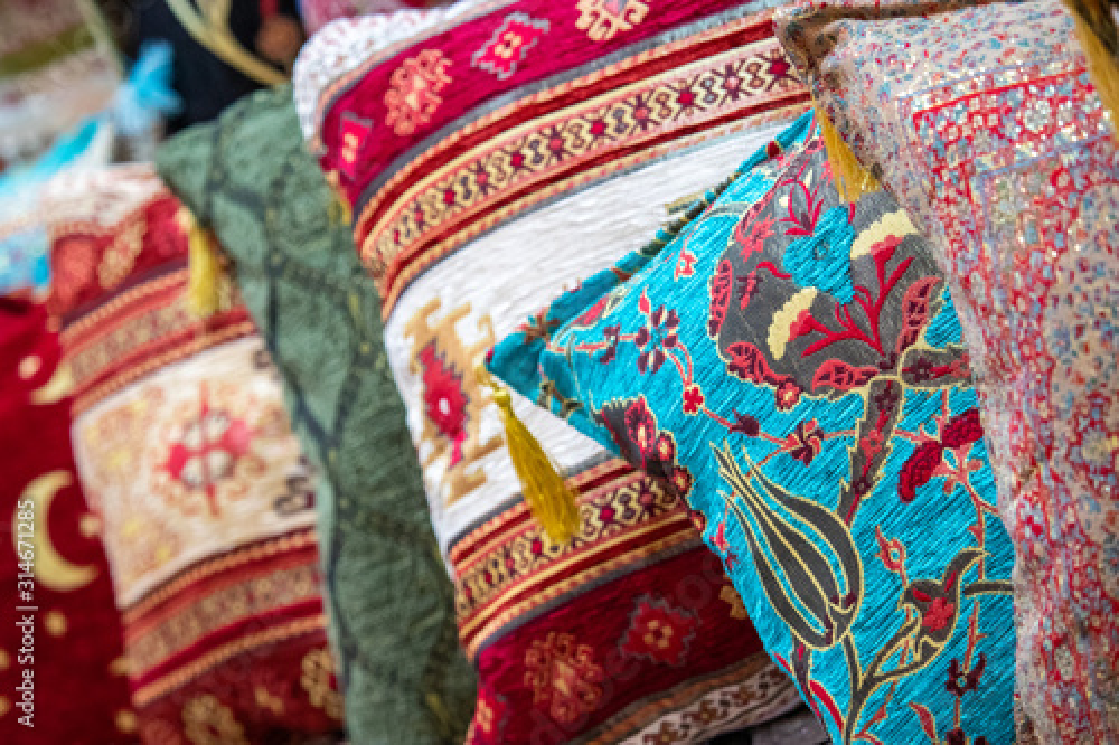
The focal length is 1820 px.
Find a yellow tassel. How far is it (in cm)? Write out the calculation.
Pixel: (536, 470)
Edges: (482, 365), (569, 540)
Size in pixels = √((569 - 482)² + (540 - 365)²) = 195 px
Physical size ≈ 9.9 cm
Distance from the camera = focal length × physical size / size in pixels = 1820 × 9.9 / 195 = 92.4 cm
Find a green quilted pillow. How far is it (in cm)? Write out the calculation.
Pixel: (334, 415)
Edges: (240, 101), (437, 741)
Size in pixels = √((437 - 240)² + (741 - 101)²) = 670 px
Physical size ≈ 42.2 cm
Distance from the camera = focal length × physical size / size in pixels = 1820 × 42.2 / 670 = 114.6 cm
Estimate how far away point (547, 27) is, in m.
0.976
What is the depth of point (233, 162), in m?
1.209
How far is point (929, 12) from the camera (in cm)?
78.1
